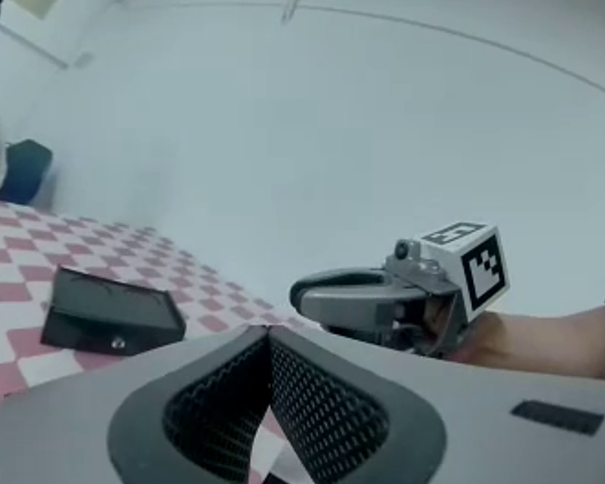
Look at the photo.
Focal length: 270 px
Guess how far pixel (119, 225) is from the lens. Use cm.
Maybe 102.0 cm.
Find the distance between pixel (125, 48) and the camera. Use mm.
Maybe 1387 mm.
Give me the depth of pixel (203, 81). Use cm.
121.4 cm, roughly.
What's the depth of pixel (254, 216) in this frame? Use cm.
Close to 113.6 cm.
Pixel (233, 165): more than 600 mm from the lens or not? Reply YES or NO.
YES.
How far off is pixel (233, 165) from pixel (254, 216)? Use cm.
26.0 cm
